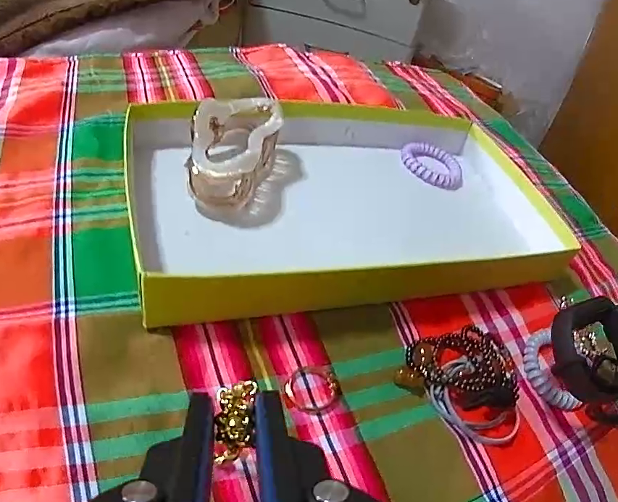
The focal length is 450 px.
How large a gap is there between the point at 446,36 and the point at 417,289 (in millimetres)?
1172

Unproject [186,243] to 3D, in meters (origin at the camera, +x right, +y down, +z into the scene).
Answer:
(-0.062, -0.004, 0.221)

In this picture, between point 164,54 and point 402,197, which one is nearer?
point 402,197

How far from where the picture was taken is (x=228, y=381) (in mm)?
177

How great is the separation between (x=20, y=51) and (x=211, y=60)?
247 millimetres

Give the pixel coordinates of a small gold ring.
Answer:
[311, 388]

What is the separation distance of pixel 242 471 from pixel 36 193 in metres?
0.192

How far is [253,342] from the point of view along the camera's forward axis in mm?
195

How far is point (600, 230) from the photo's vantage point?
1.223 feet

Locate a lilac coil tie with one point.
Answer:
(432, 164)

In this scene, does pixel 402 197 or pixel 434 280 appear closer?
pixel 434 280

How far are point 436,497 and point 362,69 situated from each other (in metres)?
0.410

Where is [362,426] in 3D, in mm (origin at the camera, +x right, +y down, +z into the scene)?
(25, 74, 180)

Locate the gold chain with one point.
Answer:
(234,417)

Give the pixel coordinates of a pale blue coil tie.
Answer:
(543, 372)

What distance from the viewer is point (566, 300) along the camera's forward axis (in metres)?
0.276

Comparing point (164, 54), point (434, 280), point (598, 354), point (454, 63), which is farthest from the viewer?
point (454, 63)

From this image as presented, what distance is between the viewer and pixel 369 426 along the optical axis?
0.181 m

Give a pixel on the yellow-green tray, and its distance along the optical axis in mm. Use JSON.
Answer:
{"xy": [354, 293], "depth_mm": 209}

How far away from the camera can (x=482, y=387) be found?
193mm

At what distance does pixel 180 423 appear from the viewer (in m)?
0.159

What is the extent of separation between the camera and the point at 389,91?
16.96 inches
